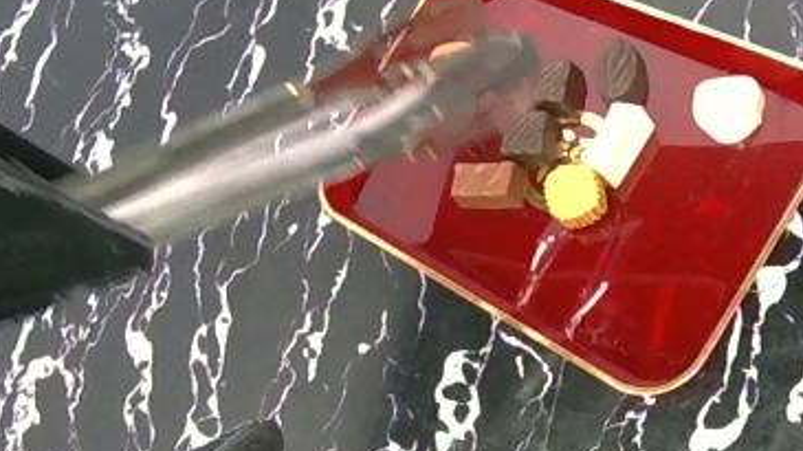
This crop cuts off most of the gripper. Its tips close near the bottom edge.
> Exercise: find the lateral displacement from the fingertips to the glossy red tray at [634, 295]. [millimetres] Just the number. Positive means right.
51
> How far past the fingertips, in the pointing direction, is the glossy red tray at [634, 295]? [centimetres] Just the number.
19.4
